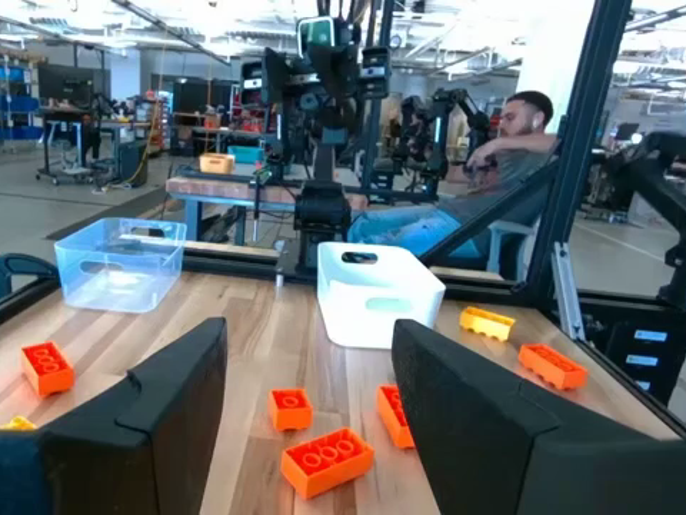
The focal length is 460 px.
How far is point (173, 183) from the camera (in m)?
1.882
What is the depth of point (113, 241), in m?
0.737
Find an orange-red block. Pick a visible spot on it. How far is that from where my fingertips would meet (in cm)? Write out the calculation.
Where the fingertips would meet: at (319, 342), depth: about 11.0 cm
Orange-red block: at (325, 462), depth: about 34.7 cm
Forward = object depth - fingertip depth = 34.7 - 11.0 = 23.7 cm
Right of the fingertips: about 2.6 cm
Down from the fingertips: about 13.2 cm
Total distance = sqrt(forward^2 + right^2 + down^2) = sqrt(23.7^2 + 2.6^2 + 13.2^2) = 27.3 cm
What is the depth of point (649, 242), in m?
4.110
